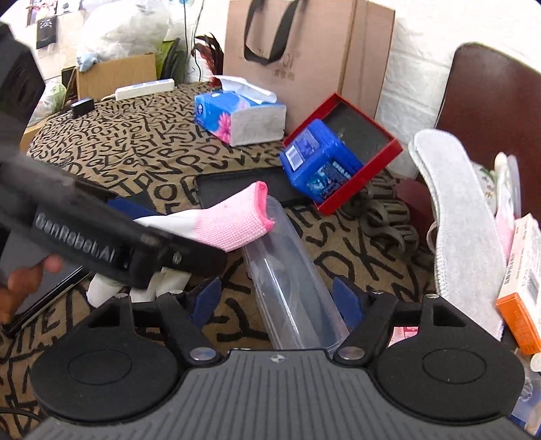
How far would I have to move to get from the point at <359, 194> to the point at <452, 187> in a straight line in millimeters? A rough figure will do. ~91 millimeters
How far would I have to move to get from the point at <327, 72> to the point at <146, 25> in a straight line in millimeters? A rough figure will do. ~918 millimeters
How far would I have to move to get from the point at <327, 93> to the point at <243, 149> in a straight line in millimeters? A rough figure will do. ~143 millimeters
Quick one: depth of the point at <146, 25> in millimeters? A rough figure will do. ~688 millimeters
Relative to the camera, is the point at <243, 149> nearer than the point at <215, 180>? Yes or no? no
